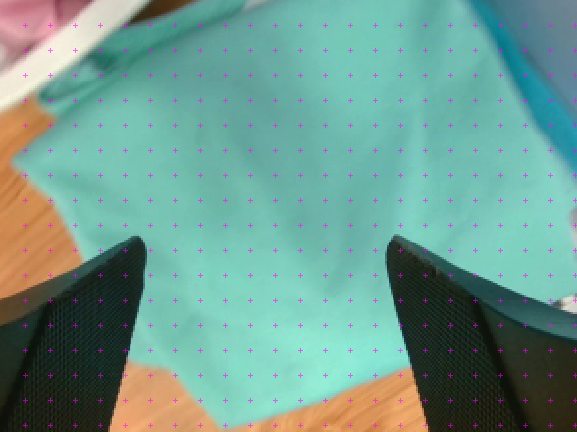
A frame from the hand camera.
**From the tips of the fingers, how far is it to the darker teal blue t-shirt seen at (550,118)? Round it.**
19 cm

